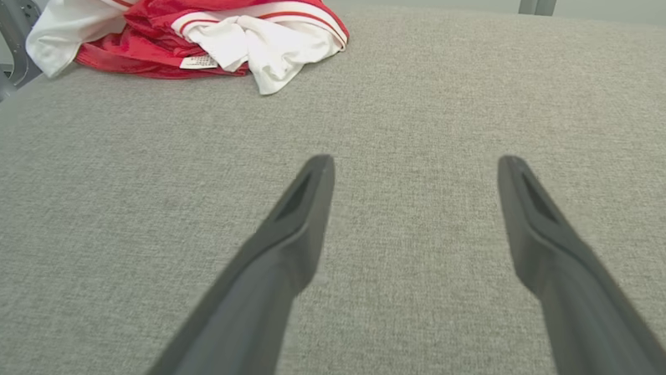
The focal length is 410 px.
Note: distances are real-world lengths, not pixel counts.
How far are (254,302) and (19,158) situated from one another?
0.904 ft

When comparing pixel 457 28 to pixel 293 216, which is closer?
pixel 293 216

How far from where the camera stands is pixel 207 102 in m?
0.301

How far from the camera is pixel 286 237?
0.271 ft

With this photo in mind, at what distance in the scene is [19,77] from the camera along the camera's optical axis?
88.1 centimetres

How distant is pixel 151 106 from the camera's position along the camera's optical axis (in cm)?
30.6

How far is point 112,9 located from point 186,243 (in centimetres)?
23.1

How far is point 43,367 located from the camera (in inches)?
7.47

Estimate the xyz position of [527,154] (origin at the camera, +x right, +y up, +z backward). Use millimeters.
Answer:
(119, 20, -236)

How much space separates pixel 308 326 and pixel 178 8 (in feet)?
0.905

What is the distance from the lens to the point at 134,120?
295mm

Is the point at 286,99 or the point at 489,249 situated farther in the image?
the point at 286,99

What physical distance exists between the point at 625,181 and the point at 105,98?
0.357 m

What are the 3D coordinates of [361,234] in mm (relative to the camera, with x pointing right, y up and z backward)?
(15, -24, -211)

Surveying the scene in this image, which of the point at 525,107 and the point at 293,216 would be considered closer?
the point at 293,216

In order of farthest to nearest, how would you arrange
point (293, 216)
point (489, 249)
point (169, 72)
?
point (169, 72) > point (489, 249) > point (293, 216)

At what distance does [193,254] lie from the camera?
0.216 m

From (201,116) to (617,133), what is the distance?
0.279 meters

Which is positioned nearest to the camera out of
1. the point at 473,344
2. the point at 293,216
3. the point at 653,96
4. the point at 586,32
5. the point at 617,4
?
the point at 293,216

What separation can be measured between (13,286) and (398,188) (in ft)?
0.619

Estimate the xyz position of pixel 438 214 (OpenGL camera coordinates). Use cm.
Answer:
(5.6, -1.4, -21.3)

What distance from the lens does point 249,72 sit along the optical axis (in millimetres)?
323

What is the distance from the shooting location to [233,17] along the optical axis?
0.335 metres
